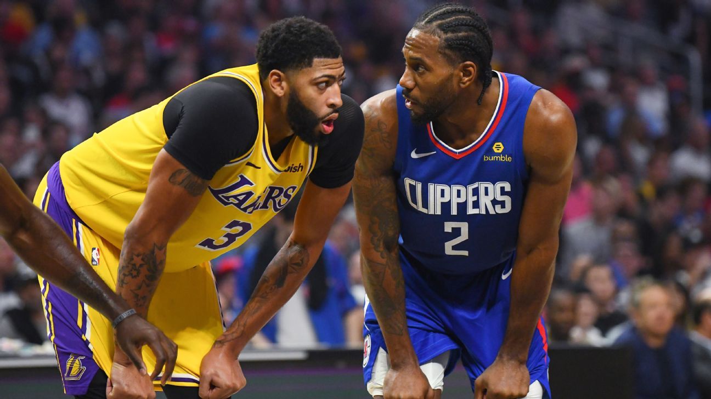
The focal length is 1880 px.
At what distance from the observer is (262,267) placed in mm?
13781

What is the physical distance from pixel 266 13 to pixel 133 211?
16.6m

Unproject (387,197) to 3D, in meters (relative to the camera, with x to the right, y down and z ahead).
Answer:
(0.12, -0.01, 7.27)

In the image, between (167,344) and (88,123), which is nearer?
(167,344)

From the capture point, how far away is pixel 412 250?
7566 millimetres

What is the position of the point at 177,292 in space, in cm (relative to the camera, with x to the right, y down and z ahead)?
(-69, 36, 727)

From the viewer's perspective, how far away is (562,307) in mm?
13352

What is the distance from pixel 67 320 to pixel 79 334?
8cm

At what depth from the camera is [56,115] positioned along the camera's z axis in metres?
18.8

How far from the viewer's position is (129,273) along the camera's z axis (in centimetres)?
639

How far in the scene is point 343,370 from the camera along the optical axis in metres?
10.4

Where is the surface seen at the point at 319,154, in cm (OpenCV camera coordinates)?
(-13, -17, 695)

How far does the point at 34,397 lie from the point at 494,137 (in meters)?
3.44

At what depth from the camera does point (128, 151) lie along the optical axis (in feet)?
22.6

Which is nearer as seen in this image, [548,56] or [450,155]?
[450,155]

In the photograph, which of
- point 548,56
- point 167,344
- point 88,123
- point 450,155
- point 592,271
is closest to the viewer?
point 167,344

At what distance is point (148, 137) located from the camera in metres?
6.75

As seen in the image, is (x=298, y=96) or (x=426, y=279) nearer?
(x=298, y=96)

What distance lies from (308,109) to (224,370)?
106cm

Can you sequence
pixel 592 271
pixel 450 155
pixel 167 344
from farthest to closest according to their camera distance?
pixel 592 271 > pixel 450 155 > pixel 167 344

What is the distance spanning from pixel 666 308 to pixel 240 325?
6.03 metres

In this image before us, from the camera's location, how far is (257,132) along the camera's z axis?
21.3 ft

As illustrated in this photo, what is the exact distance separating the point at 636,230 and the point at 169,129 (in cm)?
1458
